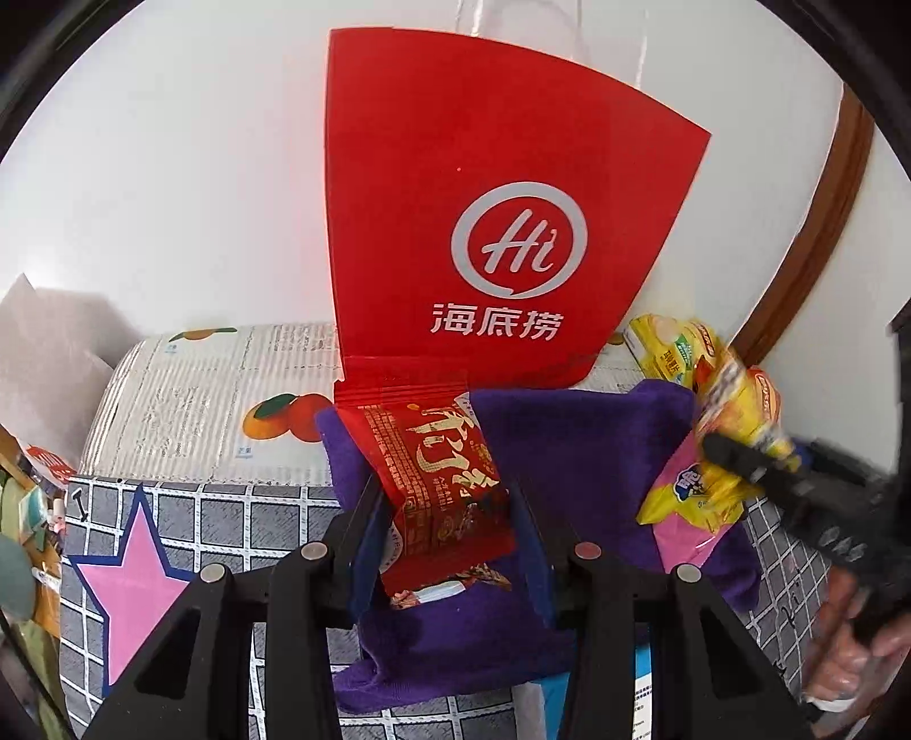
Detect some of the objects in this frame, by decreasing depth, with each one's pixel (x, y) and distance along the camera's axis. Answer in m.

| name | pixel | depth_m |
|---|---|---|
| purple cloth | [596, 456] | 0.285 |
| pink snack bag | [686, 528] | 0.223 |
| red paper bag | [496, 210] | 0.172 |

